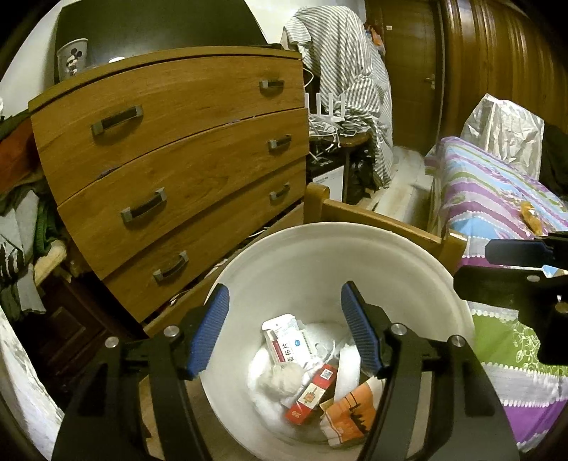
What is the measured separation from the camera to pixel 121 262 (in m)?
0.362

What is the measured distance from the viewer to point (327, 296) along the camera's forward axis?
0.998 ft

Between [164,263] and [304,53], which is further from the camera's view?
[304,53]

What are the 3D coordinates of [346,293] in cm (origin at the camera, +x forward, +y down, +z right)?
(10.8, 3.0, 3.1)

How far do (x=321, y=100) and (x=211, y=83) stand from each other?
92.7cm

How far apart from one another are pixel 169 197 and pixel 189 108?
19.8cm

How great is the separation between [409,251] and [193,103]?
1.573 feet

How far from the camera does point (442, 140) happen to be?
0.909 metres

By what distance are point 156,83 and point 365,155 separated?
3.561 ft

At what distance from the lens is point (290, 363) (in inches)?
10.10

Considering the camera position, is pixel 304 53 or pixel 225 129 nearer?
pixel 225 129

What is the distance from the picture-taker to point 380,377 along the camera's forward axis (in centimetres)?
6.1

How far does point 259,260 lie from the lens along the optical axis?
233mm

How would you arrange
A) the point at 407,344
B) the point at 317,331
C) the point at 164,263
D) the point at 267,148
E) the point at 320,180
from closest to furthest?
the point at 407,344 < the point at 317,331 < the point at 164,263 < the point at 267,148 < the point at 320,180

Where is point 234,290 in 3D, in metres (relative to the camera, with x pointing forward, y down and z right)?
(0.210, 0.057, -0.053)

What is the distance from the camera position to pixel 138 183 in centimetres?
34.6

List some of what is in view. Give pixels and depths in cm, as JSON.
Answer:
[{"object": "whitish rag ball", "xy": [284, 379], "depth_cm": 22.5}, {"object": "striped cloth", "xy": [340, 71], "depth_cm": 100.2}, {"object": "white box", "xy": [287, 340], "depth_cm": 28.1}, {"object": "red carton", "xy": [312, 393], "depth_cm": 20.7}]

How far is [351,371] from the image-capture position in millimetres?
217
